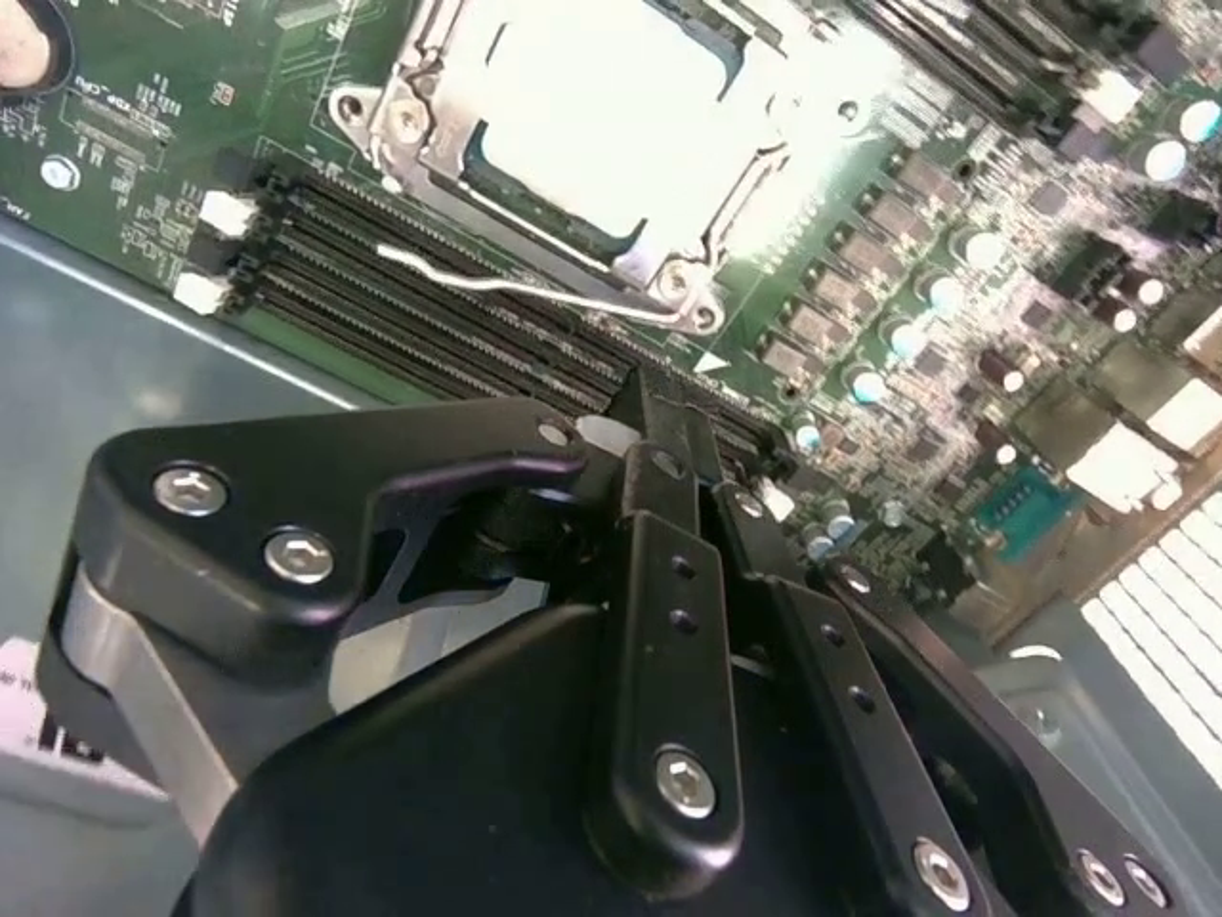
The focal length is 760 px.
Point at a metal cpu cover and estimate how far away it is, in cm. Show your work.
Pixel: (600, 138)
Edge pixels: (403, 42), (763, 181)
Apparent size = sqrt((763 - 403)^2 + (181 - 42)^2) = 386 px
True size ≈ 8.2 cm
Distance = focal length * true size / apparent size = 760 * 8.2 / 386 = 16.1 cm
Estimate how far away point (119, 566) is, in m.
0.07
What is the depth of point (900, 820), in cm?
6.8
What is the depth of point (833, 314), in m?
0.19
